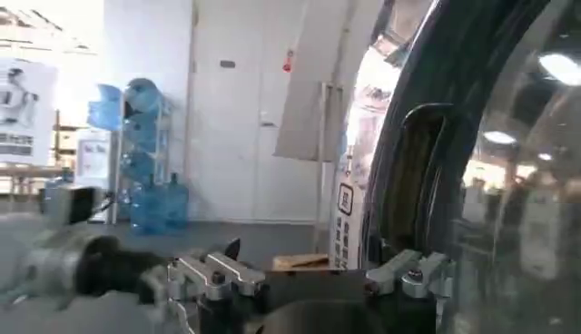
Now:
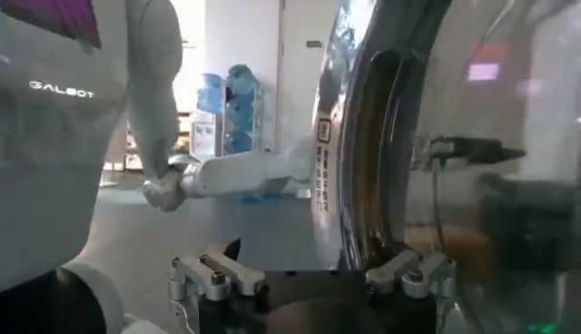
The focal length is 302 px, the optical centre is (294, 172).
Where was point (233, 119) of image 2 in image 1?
[133, 138]
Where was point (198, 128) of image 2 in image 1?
[87, 147]
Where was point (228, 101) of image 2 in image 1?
[127, 117]
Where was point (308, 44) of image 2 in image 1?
[222, 63]
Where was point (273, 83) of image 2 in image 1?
[183, 102]
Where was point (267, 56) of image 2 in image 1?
[176, 72]
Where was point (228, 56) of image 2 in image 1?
[128, 68]
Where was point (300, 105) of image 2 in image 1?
[211, 126]
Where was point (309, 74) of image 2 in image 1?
[222, 95]
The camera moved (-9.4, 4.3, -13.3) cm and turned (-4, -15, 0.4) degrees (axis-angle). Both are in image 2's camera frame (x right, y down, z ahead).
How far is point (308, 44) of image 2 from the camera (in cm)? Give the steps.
Same point in image 1: (222, 63)
Lens distortion: small
With the camera's turn undone = (222, 63) rotated by (4, 15, -0.4) degrees = (301, 42)
Parallax in x = 301 - 308 = -7 px, too small to triangulate
Depth by eye ~ 347.5 cm
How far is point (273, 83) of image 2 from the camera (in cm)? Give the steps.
Same point in image 1: (183, 102)
Lens distortion: small
With the camera's turn undone = (183, 102) rotated by (4, 15, -0.4) degrees = (265, 85)
Parallax in x = 265 - 273 = -8 px, too small to triangulate
Depth by eye ~ 352.1 cm
